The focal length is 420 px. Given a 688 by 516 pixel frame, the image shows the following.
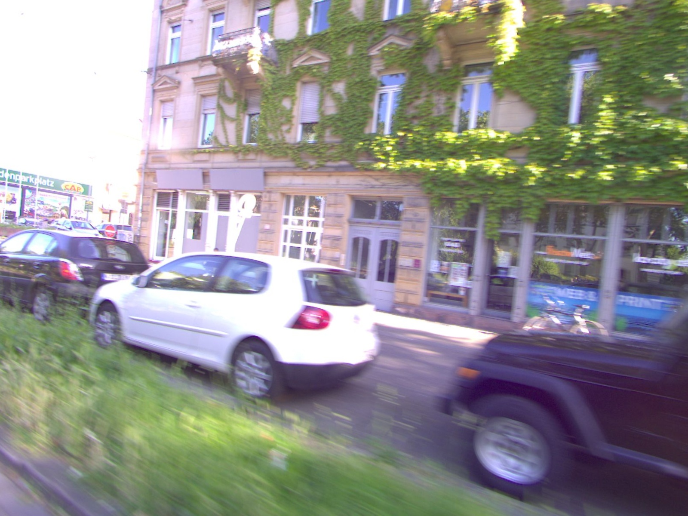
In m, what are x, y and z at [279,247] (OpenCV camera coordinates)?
(-2.29, -0.37, 15.31)

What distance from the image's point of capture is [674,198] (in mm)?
8934

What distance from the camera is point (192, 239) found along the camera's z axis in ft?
61.3

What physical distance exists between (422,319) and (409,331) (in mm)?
2117

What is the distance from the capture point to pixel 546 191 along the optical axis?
404 inches

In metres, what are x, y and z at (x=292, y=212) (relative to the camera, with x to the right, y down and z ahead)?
(-1.81, -1.54, 15.14)

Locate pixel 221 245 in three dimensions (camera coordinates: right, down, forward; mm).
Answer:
(-4826, -463, 16939)

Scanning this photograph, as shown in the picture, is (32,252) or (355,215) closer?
(32,252)

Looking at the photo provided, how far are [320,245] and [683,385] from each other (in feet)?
39.6

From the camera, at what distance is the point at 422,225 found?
1216 cm

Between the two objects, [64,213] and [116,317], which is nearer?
[116,317]

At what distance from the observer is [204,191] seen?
56.6ft

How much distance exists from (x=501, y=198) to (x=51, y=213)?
4284 cm

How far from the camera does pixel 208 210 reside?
17589 millimetres

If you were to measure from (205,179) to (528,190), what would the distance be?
1219 centimetres

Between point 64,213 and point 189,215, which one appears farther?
point 64,213

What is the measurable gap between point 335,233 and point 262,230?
306 centimetres

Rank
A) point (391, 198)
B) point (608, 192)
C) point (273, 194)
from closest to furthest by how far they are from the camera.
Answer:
point (608, 192)
point (391, 198)
point (273, 194)

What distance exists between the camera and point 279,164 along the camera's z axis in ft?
49.6

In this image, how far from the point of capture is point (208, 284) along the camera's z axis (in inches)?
188

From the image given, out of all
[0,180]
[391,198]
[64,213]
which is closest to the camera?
[391,198]

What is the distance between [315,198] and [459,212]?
672cm

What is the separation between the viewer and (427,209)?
479 inches
